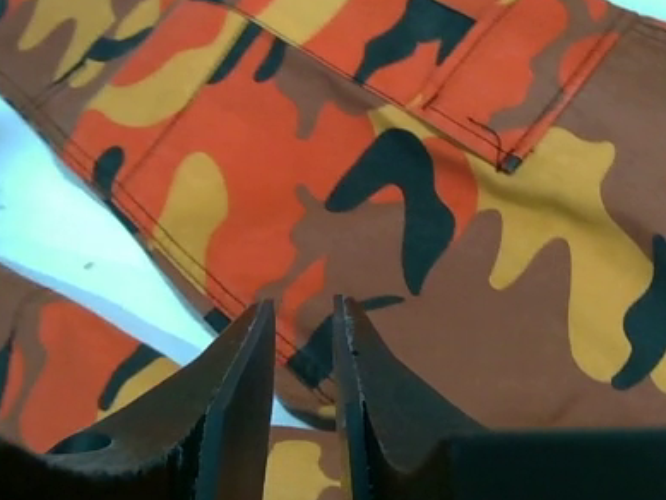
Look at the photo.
[INFO] pixel (74, 50) to pixel (451, 187) dist (meters): 0.242
[INFO] depth separation pixel (29, 331) to pixel (74, 50) (meters): 0.087
[INFO] pixel (88, 71)–pixel (29, 331) distance (meters): 0.161
